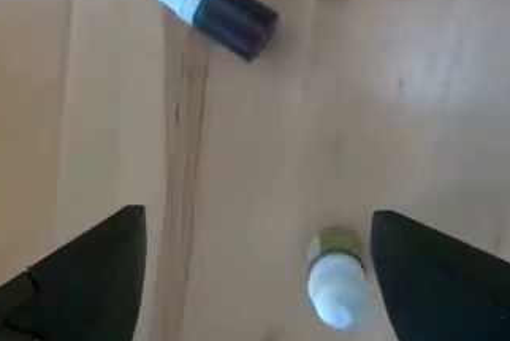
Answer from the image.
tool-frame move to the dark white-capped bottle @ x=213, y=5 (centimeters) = left: 1.1, then up: 3.9, then forward: 7.3
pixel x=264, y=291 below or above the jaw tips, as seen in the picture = below
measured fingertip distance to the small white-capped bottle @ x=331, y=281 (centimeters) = 5.3
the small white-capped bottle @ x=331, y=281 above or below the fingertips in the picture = below
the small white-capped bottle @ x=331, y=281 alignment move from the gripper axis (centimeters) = right: 2.5, then down: 3.6
